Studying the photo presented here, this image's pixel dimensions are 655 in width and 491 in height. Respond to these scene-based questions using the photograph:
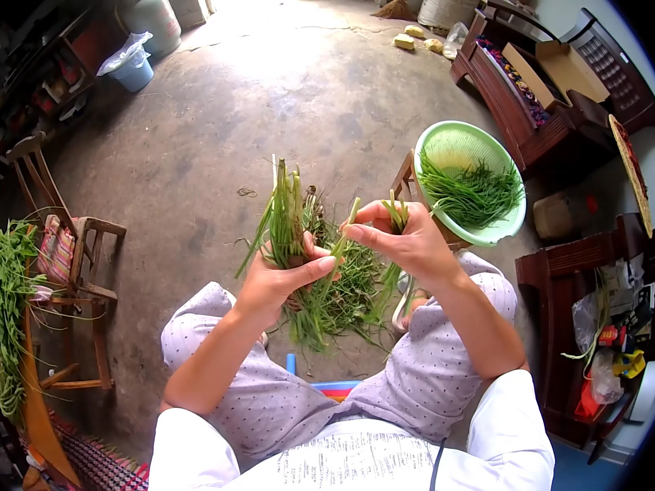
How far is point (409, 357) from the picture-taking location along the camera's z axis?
0.458m

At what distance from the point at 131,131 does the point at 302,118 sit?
952 mm

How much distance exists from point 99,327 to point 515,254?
1.770m

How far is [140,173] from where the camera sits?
0.907m

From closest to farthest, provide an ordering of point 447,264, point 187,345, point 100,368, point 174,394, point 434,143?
1. point 447,264
2. point 174,394
3. point 187,345
4. point 434,143
5. point 100,368

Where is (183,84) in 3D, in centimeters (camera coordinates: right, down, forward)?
(-78.7, -91.1, 102.1)

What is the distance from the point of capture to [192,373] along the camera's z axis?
261 millimetres

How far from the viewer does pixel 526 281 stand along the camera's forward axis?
2.671ft

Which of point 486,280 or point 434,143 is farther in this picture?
point 434,143

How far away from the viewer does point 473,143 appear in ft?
1.912

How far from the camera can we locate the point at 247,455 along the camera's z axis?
0.353m

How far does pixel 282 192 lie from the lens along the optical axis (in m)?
0.232

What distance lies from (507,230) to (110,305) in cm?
139.6

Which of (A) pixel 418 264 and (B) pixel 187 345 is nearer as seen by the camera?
(A) pixel 418 264

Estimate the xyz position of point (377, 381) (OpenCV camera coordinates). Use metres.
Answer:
(0.121, 0.315, 0.517)

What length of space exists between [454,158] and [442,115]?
59.1cm

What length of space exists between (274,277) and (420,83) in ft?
4.319

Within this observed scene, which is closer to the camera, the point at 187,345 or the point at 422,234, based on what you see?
the point at 422,234

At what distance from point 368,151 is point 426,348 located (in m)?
0.774

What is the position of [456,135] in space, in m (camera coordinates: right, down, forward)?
(0.358, -0.299, 0.579)

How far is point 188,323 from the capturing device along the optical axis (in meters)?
0.356

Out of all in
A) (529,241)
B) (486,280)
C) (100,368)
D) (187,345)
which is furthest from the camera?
(529,241)

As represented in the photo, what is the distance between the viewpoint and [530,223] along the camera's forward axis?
97.5 centimetres
